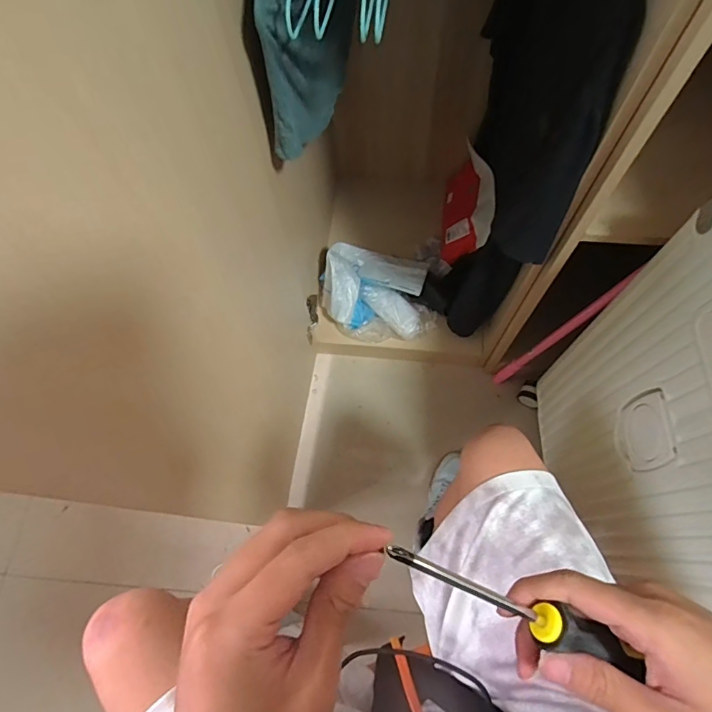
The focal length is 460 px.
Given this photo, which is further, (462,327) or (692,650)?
(462,327)

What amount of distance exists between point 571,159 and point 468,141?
60.5cm

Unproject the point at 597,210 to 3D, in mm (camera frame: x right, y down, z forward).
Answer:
(301, -181, 573)

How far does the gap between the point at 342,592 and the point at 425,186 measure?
1146 mm

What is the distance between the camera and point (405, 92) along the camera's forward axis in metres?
1.018

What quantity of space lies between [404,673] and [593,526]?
0.377 meters

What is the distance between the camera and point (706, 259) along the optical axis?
1.598 ft

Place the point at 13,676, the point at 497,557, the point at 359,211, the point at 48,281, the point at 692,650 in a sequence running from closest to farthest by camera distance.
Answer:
the point at 692,650, the point at 48,281, the point at 497,557, the point at 13,676, the point at 359,211

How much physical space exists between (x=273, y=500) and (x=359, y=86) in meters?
0.903

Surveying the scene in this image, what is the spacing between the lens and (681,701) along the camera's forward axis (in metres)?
0.201

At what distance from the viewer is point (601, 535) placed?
2.239 ft

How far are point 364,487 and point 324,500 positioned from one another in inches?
3.71

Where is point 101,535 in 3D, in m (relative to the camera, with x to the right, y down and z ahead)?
(-0.557, 0.393, 1.008)

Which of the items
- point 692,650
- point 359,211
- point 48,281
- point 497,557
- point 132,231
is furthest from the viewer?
point 359,211

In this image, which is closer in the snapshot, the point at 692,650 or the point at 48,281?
the point at 692,650

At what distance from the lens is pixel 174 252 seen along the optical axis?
400 mm

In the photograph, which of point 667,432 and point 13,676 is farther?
point 13,676

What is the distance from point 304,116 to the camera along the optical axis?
65.5 cm

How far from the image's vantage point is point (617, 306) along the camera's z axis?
2.235ft

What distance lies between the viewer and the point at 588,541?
1.646ft

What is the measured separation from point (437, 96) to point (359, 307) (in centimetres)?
48.6

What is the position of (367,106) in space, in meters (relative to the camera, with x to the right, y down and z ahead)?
(0.027, -0.579, 1.068)

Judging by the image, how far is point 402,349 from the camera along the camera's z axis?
1.080 metres
